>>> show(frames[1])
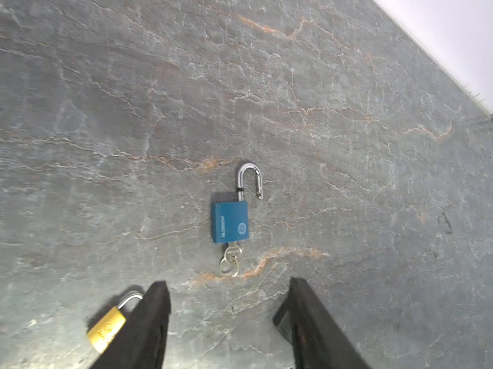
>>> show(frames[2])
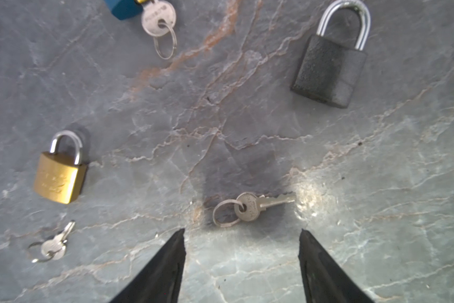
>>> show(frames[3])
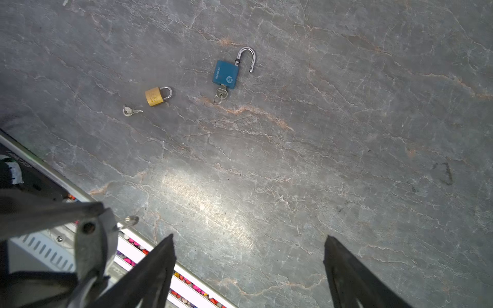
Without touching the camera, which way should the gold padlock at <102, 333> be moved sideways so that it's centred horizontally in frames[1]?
Right

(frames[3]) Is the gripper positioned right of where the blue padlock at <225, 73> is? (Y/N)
Y

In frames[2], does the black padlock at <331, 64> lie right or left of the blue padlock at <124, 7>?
Right

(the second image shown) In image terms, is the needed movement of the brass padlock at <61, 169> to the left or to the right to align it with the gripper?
Right

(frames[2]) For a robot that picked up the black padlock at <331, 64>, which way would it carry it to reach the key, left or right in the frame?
Left

